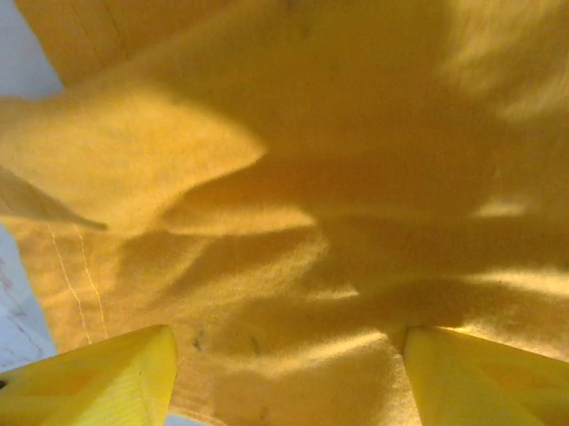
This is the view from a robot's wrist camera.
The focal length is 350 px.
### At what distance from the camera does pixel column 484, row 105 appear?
That's 6.4 cm.

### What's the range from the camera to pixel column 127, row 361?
Estimated at 7.1 cm.

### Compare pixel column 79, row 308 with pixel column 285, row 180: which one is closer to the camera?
Pixel column 285, row 180, it seems.

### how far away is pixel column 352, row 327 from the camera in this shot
Depth: 9.3 cm.

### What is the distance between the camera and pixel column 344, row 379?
It's 10.5 cm away.

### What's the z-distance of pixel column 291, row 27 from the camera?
It's 6.6 cm away.

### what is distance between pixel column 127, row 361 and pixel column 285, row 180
5.1 cm

